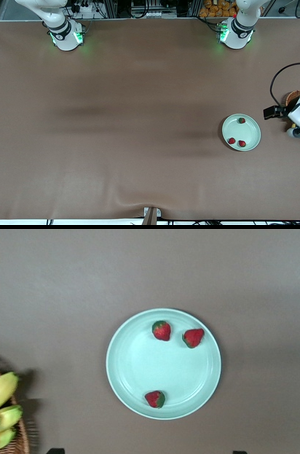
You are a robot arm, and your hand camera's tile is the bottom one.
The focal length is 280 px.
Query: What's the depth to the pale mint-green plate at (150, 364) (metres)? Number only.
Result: 0.510
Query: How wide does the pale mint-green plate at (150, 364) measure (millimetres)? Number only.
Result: 201
